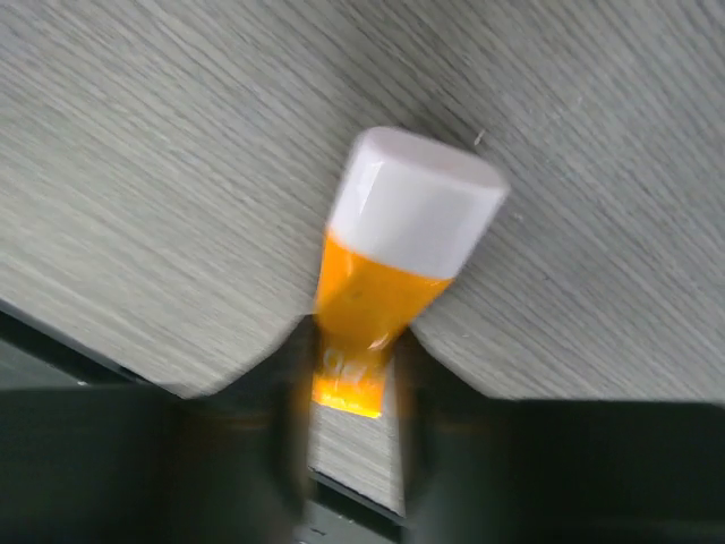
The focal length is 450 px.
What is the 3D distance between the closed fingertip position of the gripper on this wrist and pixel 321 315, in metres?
0.026

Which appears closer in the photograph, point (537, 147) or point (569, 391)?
point (537, 147)

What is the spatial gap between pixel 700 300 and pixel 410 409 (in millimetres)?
104

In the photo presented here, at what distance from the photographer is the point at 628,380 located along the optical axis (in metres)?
0.153

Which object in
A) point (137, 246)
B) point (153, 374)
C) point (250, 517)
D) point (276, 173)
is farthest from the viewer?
point (153, 374)

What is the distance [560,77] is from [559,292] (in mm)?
64

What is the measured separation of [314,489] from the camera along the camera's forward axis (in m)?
0.251

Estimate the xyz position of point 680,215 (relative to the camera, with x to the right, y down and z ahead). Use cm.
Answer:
(8.2, -1.4, 11.4)

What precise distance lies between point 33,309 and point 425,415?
0.185m

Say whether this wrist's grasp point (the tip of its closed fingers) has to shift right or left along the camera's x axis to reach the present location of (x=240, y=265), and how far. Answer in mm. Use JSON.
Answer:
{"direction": "left", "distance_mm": 39}

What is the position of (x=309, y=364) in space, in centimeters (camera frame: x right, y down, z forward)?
(-1.3, 2.2, 10.7)

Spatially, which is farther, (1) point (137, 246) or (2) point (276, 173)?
(1) point (137, 246)

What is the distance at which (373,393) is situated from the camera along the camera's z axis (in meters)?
0.141

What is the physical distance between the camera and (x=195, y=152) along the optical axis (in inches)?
4.90

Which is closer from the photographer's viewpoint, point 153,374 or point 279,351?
point 279,351

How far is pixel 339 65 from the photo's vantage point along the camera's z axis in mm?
104

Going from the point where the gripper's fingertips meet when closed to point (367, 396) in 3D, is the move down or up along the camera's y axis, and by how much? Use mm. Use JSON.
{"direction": "down", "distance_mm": 22}

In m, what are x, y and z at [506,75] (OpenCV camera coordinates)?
(0.032, -0.045, 0.100)

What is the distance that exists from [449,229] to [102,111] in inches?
3.95

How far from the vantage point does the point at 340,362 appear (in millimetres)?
134

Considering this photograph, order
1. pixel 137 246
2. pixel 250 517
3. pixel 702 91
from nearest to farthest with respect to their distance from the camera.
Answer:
pixel 250 517 → pixel 702 91 → pixel 137 246

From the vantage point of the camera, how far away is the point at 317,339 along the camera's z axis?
0.418ft

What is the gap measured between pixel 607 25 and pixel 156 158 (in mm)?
118

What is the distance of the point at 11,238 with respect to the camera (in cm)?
15.8

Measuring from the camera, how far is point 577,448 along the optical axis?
0.032m

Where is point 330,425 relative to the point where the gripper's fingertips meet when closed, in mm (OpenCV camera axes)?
(-13, 52, 52)

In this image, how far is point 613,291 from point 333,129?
0.309 ft
